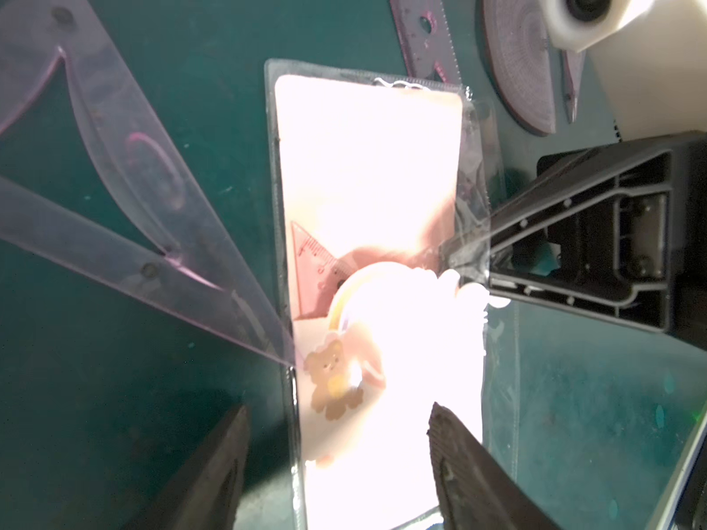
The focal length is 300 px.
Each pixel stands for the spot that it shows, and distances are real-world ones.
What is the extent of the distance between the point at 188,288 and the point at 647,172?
0.165 meters

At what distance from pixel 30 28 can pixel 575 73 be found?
10.26 inches

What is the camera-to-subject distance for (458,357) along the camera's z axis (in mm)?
129

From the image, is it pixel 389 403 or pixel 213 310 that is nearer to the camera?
pixel 213 310

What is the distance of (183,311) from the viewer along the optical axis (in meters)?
0.085

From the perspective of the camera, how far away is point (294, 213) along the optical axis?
102 millimetres

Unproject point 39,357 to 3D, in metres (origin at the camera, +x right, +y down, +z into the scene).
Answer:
(-0.078, 0.021, 0.070)

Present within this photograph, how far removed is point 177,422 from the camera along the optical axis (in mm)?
85

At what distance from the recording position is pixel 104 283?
76mm

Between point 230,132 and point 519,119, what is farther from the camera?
point 519,119

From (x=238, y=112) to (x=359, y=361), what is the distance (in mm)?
90

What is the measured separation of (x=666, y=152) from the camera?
0.107 meters

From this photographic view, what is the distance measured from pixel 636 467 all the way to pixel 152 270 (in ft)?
1.058

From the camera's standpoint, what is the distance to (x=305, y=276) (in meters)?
0.104

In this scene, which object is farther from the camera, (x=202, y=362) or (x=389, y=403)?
(x=389, y=403)

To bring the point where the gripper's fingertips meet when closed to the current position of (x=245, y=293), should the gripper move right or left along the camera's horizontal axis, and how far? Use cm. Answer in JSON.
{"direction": "left", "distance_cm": 3.1}

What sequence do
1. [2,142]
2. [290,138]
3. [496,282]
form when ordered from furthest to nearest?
[496,282], [290,138], [2,142]

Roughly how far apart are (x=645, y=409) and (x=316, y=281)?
0.911 feet

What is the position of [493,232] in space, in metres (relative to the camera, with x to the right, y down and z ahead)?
(0.060, -0.014, 0.131)

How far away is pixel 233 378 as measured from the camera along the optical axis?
0.092 metres

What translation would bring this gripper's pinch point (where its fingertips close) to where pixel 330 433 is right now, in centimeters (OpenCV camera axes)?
(-0.4, 0.7, 1.0)

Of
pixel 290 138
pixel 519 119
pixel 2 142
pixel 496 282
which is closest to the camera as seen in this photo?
pixel 2 142

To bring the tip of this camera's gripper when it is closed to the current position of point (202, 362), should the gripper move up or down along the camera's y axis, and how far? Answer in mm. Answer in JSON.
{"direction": "up", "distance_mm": 21}

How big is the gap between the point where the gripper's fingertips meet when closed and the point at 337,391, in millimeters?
12

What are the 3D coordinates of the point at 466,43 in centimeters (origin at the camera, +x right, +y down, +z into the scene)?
(5.5, -10.2, 14.5)

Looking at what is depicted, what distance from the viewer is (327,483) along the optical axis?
106 mm

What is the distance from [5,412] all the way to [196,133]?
0.265ft
